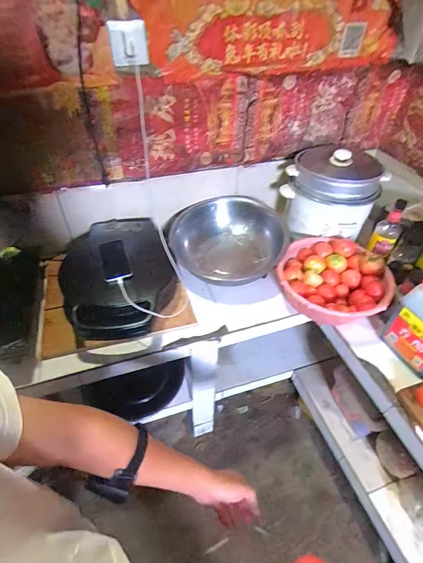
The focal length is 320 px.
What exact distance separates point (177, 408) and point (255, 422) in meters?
0.48

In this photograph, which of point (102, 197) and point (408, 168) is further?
point (408, 168)

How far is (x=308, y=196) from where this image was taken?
1.05 metres

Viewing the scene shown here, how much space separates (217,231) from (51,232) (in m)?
0.55

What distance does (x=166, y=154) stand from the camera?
1.00m

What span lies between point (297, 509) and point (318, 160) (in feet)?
4.16

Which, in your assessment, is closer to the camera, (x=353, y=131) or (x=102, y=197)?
(x=102, y=197)

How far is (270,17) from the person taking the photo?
86.5cm

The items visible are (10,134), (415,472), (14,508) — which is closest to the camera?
(14,508)

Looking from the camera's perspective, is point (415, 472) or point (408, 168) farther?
point (408, 168)

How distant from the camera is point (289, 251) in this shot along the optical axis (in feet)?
3.39

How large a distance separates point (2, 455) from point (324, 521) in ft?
4.19

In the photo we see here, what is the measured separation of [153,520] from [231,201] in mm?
1199

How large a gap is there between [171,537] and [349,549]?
63.7cm

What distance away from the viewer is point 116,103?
0.84 metres

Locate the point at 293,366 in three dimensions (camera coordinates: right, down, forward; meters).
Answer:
(0.319, 0.334, 1.260)

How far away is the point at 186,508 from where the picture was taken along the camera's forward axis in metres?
1.21

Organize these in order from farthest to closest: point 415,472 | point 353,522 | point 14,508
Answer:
point 353,522 → point 415,472 → point 14,508

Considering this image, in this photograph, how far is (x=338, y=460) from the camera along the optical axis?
1.17 m

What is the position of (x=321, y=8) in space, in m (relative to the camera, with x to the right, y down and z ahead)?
(0.303, -0.754, 0.890)

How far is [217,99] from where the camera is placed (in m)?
0.95

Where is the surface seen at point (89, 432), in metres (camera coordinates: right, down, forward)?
(-0.162, 0.201, 0.430)

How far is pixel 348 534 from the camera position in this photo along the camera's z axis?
1.16 m
